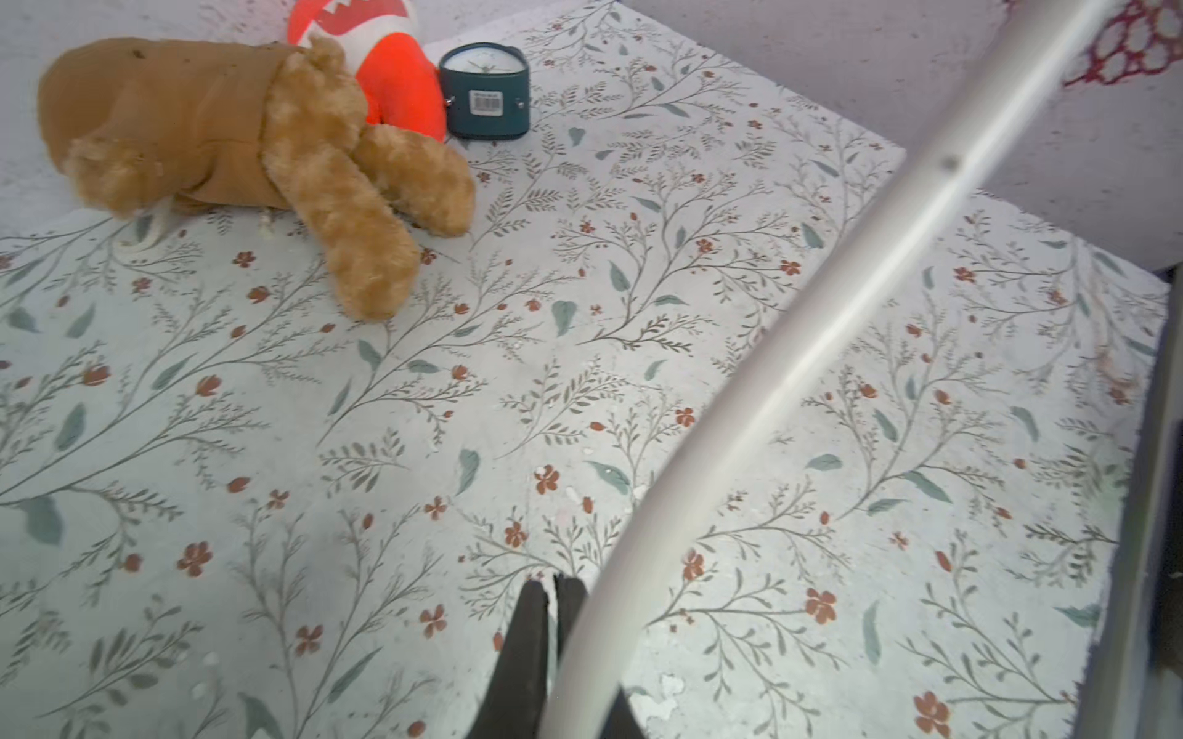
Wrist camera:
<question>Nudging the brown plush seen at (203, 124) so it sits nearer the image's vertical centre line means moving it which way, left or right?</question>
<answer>right</answer>
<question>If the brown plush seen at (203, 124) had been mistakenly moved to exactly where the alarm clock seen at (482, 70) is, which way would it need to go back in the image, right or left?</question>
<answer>left</answer>
